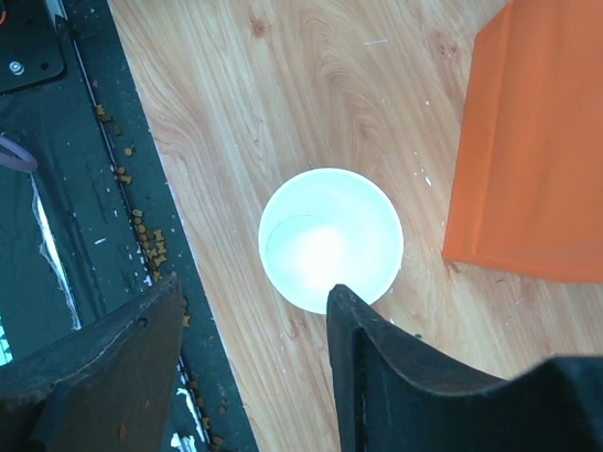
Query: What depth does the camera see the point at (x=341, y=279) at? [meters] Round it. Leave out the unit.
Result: 0.39
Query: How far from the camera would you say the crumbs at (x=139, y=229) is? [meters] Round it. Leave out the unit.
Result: 0.39
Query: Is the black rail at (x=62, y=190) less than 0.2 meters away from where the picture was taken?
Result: Nope
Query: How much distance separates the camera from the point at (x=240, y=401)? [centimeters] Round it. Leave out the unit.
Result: 38
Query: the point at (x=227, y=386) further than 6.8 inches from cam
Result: Yep
